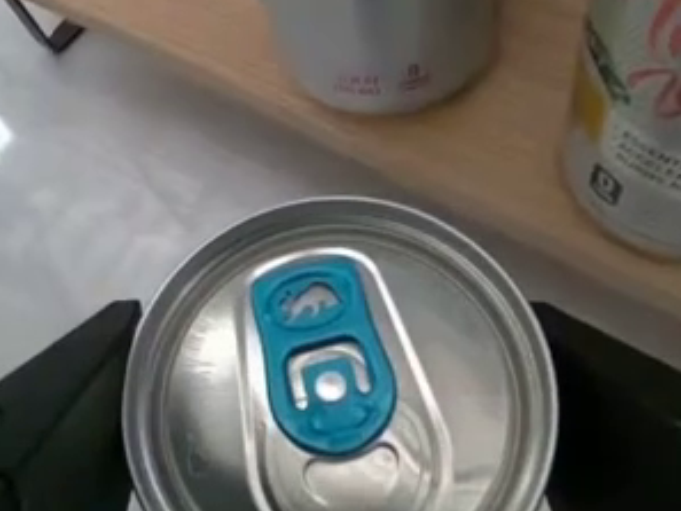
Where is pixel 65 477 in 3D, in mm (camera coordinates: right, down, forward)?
(-23, 19, 61)

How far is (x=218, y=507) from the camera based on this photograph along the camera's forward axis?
0.087 m

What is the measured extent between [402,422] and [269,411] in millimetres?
16

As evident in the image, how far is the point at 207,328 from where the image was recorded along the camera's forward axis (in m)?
0.095

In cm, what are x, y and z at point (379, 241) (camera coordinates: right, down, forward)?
(0.5, -0.2, 9.9)

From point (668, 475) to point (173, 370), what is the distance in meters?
0.055

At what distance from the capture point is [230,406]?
0.298ft

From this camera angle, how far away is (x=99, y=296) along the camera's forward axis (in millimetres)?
254

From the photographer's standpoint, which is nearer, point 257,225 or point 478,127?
point 257,225

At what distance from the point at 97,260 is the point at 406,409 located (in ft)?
0.644

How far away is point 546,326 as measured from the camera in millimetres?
97

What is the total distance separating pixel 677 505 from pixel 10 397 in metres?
0.064

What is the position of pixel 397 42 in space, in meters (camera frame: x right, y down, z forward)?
(0.013, -0.051, 0.178)

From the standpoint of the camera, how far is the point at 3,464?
0.059m

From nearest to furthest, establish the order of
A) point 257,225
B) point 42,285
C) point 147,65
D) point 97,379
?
point 97,379, point 257,225, point 42,285, point 147,65

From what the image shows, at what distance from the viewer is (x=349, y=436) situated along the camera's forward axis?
0.087 m

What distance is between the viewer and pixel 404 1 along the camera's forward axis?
16.5 cm

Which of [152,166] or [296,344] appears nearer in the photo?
[296,344]

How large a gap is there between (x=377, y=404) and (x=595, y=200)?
11.7 cm

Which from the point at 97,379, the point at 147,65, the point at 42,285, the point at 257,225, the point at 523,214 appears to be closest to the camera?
the point at 97,379

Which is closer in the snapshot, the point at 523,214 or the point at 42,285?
the point at 523,214

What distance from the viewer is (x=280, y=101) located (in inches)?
8.73

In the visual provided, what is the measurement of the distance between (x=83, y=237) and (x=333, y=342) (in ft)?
0.647
